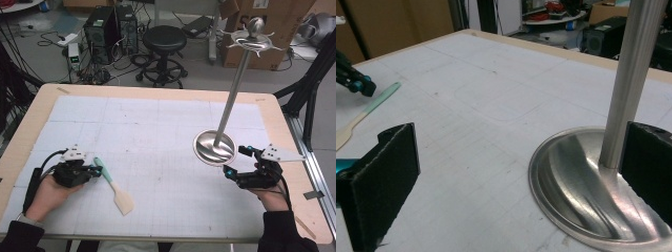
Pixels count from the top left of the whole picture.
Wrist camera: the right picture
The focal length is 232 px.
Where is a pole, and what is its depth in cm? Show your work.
Position in the image: (631, 83)
Edge pixels: (616, 77), (642, 84)
Size in pixels = √((642 − 616)² + (84 − 77)²) = 27 px
Physical size ≈ 1.8 cm
Distance from the camera = focal length × physical size / size in pixels = 232 × 1.8 / 27 = 15.5 cm
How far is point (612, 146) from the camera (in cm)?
19.5
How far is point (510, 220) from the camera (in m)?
0.19
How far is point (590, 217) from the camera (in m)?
0.18
